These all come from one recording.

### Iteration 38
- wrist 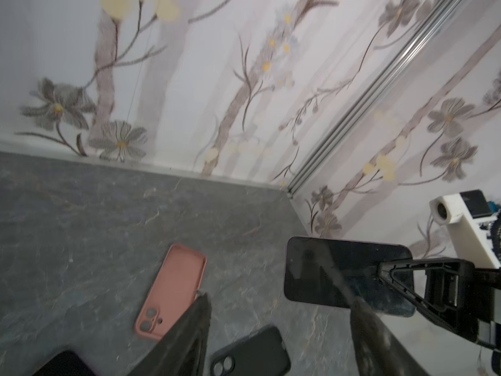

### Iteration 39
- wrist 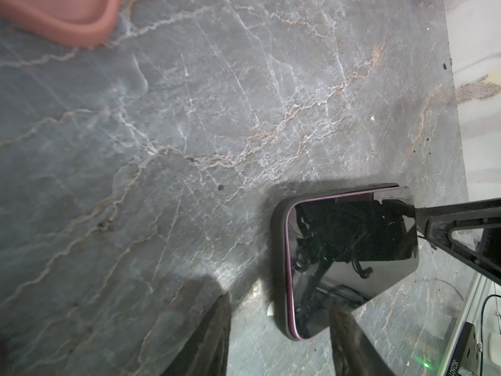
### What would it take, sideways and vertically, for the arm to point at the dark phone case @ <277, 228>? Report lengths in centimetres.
Left by 0.1 centimeters; up by 1.8 centimeters.

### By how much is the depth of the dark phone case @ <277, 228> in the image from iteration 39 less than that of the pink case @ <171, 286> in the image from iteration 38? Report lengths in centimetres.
25.1 centimeters.

